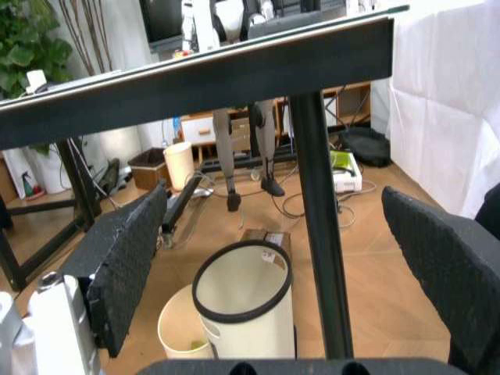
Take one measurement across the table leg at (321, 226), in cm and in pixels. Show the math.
Actual size ~ 4.6 cm
Endpoints: (307, 228), (338, 224)
Apparent size = sqrt((338 - 307)**2 + (228 - 224)**2) = 31 px
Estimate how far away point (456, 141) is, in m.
1.11
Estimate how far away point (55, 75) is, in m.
2.52
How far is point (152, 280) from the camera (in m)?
1.34
